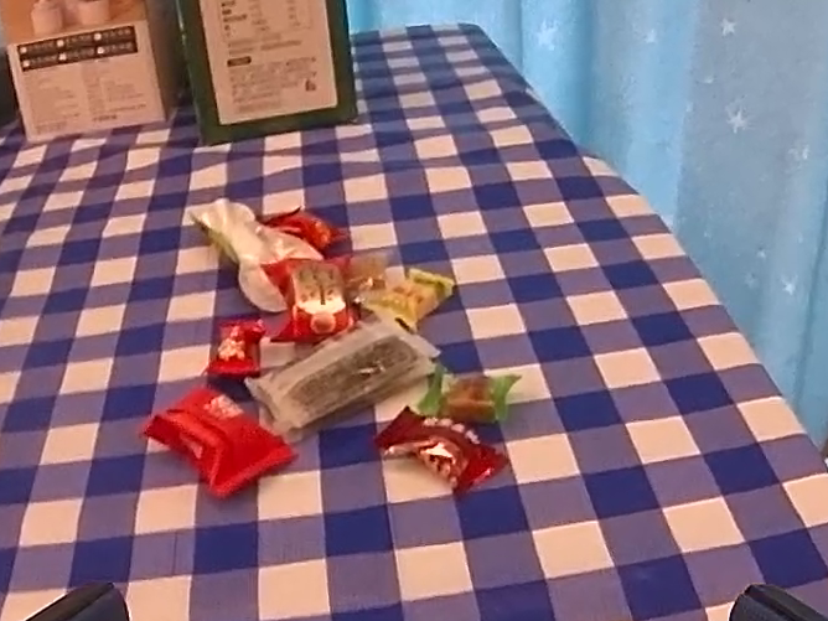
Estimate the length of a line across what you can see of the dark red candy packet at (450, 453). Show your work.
Actual size ≈ 5.1 cm
Edge pixels: (391, 422), (489, 474)
Size in pixels = √((489 − 391)² + (474 − 422)²) = 111 px
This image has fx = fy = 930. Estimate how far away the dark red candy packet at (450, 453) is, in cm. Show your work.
Distance = focal length × actual size ÷ size in pixels = 930 × 5.1 ÷ 111 = 42.7 cm
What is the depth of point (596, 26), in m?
0.97
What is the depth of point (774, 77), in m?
0.94
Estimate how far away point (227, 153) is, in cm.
67.2
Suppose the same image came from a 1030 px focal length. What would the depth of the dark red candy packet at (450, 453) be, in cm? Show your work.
Distance = focal length × actual size ÷ size in pixels = 1030 × 5.1 ÷ 111 = 47.3 cm
